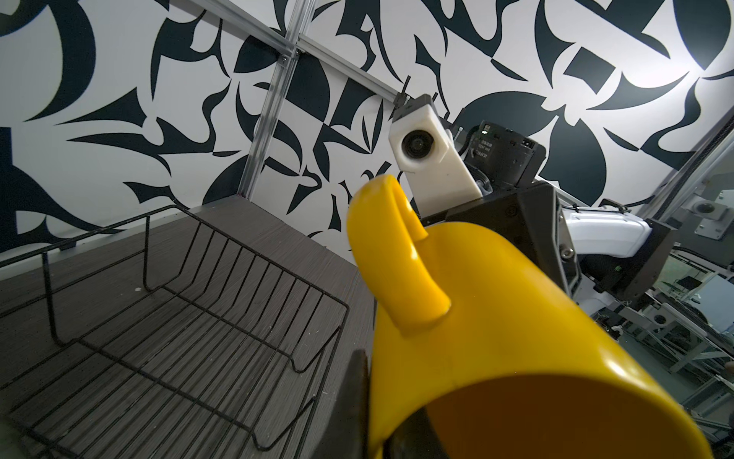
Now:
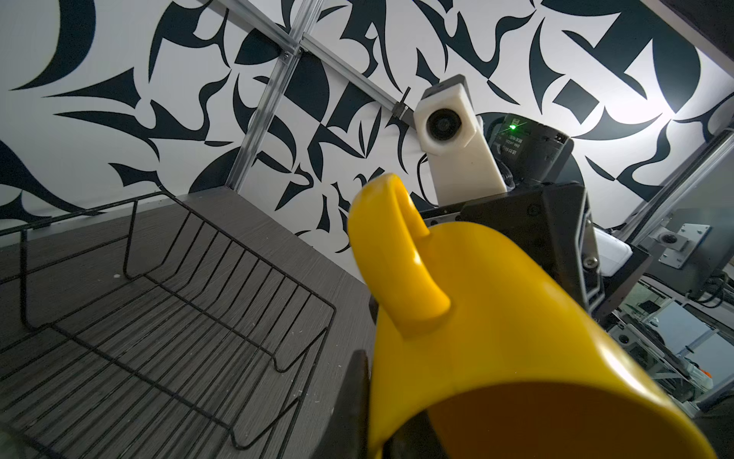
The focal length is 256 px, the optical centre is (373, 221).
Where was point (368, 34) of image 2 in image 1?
[364, 27]
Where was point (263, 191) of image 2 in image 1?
[274, 196]
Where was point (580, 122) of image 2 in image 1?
[596, 92]
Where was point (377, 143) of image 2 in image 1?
[382, 137]
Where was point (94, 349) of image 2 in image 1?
[119, 360]
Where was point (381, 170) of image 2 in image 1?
[387, 164]
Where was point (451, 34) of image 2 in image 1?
[449, 16]
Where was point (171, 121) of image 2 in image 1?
[178, 135]
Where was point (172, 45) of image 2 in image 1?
[171, 61]
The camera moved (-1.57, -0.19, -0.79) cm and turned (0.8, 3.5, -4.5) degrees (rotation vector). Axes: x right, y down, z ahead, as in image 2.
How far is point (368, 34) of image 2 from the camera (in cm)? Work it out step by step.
Same point in image 1: (364, 27)
Lens distortion: small, but non-square pixels can throw off triangulation
Depth by eye ≈ 66.4 cm
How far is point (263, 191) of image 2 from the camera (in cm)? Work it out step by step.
Same point in image 1: (274, 196)
Lens distortion: small
Without the rotation = (274, 196) rotated by (-0.8, -3.5, 4.5) degrees = (258, 191)
Parallax in x = 258 − 263 = -5 px, too small to triangulate
Depth by eye ≈ 82.6 cm
